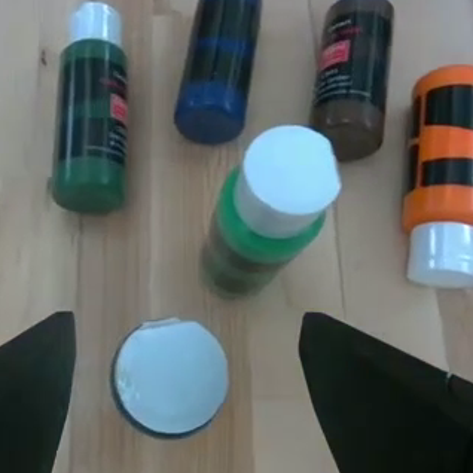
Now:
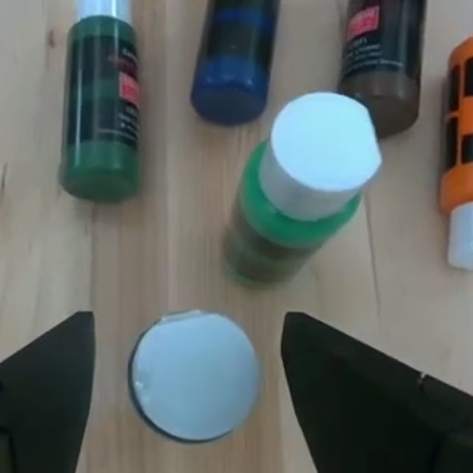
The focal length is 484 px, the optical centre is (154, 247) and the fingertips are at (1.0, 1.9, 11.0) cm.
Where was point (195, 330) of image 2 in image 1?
[174, 336]
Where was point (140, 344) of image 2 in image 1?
[122, 347]
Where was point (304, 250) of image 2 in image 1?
[273, 265]
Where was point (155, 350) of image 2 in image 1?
[136, 353]
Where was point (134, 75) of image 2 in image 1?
[123, 95]
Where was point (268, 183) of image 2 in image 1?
[241, 205]
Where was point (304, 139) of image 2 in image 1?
[273, 167]
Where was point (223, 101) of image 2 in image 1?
[204, 123]
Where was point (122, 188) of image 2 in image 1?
[109, 201]
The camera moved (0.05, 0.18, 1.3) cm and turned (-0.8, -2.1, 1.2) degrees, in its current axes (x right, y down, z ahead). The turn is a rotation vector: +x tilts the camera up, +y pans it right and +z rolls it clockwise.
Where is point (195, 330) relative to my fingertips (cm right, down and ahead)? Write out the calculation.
In image 1: (174, 336)
Lens distortion: small
With the camera's turn undone = (174, 336) rotated by (0.8, 2.1, -1.2) degrees = (194, 329)
Parallax in x = 194 − 195 = -1 px, too small to triangulate
Depth by eye ≈ 10.4 cm
Right of the camera = (x − centre x) × depth ÷ focal length = (195 − 154) × 10.4 ÷ 484 = 0.9 cm
Down from the camera = (y − centre y) × depth ÷ focal length = (330 − 247) × 10.4 ÷ 484 = 1.8 cm
Offset = (right, down, depth) − fingertips = (0.9, 1.8, 10.4) − (1.0, 1.9, 11.0) = (-0.1, -0.1, -0.6) cm
Between the fingers? yes
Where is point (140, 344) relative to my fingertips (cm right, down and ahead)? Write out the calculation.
In image 1: (122, 347)
Lens distortion: small
With the camera's turn undone = (122, 347) rotated by (0.8, 2.1, -1.2) degrees = (142, 340)
Parallax in y = 340 − 344 = -4 px, too small to triangulate
Depth by eye ≈ 10.4 cm
Right of the camera = (x − centre x) × depth ÷ focal length = (140 − 154) × 10.4 ÷ 484 = -0.3 cm
Down from the camera = (y − centre y) × depth ÷ focal length = (344 − 247) × 10.4 ÷ 484 = 2.1 cm
Offset = (right, down, depth) − fingertips = (-0.3, 2.1, 10.4) − (1.0, 1.9, 11.0) = (-1.3, 0.2, -0.6) cm
Between the fingers? yes
